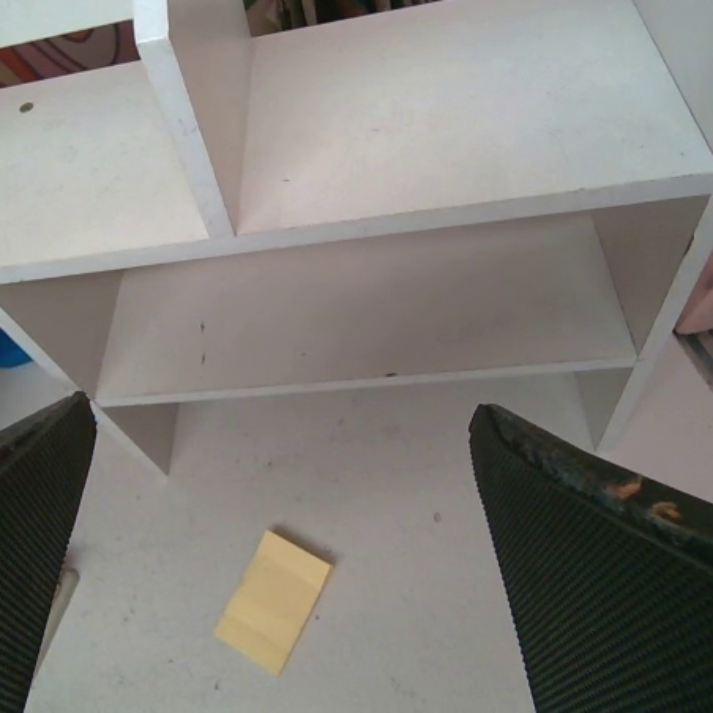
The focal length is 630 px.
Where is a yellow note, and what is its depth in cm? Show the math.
Position in the image: (264, 619)
Endpoints: (245, 656), (299, 548)
Size in the image = √((299 - 245)² + (656 - 548)²) = 121 px
True size ≈ 7.5 cm
Depth = focal length · true size / size in the image = 630 · 7.5 / 121 = 39.0 cm
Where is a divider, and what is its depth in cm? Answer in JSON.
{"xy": [190, 22], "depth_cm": 21.2}
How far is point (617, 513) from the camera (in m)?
0.085
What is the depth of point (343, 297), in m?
0.389
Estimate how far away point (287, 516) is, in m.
0.447
